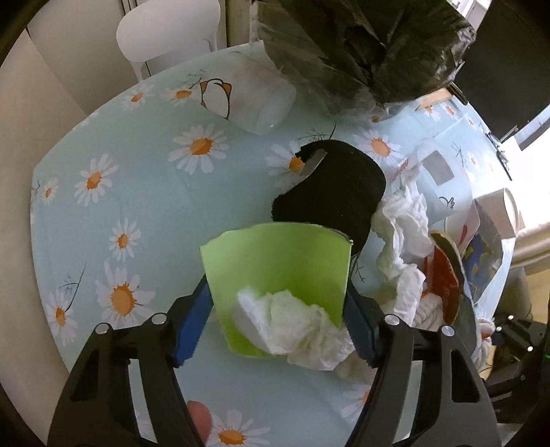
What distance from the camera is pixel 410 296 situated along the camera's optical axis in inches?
3.74

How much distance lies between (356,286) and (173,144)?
0.716 ft

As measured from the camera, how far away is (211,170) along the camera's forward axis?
182mm

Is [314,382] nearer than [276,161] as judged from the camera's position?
Yes

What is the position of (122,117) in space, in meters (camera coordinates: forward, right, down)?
(0.196, -0.197, -0.138)

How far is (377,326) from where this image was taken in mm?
71

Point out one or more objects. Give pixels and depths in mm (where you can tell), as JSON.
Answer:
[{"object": "plastic-wrapped roll", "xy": [261, 100], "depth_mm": 157}, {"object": "black trash bag", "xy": [361, 45]}, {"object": "white chair", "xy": [168, 34]}, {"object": "light blue daisy cloth", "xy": [138, 206], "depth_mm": 164}, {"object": "black cloth", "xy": [337, 193], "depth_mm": 128}, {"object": "green paper cup", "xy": [278, 261], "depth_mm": 111}]

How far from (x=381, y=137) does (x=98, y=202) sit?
0.326 metres

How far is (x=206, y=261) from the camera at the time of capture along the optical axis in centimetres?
10.4

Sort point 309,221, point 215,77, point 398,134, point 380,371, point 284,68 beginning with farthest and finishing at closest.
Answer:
1. point 398,134
2. point 284,68
3. point 215,77
4. point 309,221
5. point 380,371

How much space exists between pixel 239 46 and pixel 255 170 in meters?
0.262

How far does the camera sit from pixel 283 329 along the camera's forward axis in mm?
104

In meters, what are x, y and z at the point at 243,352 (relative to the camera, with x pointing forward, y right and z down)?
(0.114, -0.019, 0.080)

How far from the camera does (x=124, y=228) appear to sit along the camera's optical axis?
15.7 cm

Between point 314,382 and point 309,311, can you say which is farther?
point 314,382

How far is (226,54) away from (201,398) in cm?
43.0

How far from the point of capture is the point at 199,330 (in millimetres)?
86

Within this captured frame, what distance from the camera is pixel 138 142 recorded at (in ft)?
0.607
